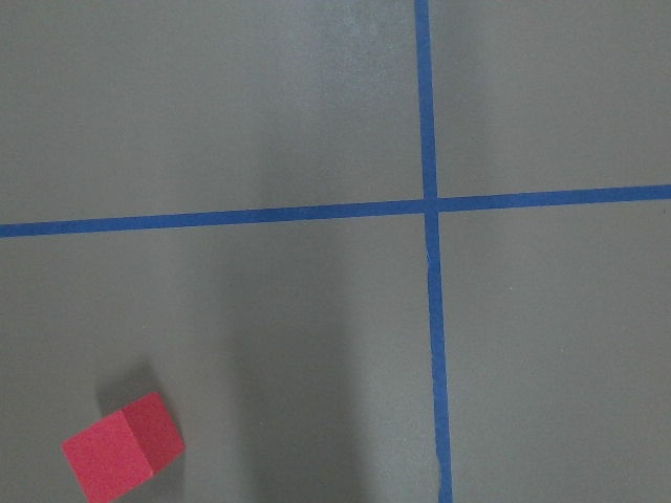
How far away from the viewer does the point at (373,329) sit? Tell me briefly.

That's 35.7 centimetres.

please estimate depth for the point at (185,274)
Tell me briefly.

About 37.1 centimetres.

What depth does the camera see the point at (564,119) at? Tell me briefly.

Its depth is about 34.5 centimetres.

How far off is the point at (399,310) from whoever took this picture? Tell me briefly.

It's about 35.6 centimetres away.

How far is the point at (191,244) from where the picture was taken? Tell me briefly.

It's roughly 37.1 centimetres from the lens.

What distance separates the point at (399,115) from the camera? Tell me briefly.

Close to 35.6 centimetres.

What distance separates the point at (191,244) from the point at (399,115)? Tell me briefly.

I'd say 18.5 centimetres.

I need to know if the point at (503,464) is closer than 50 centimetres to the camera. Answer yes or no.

yes

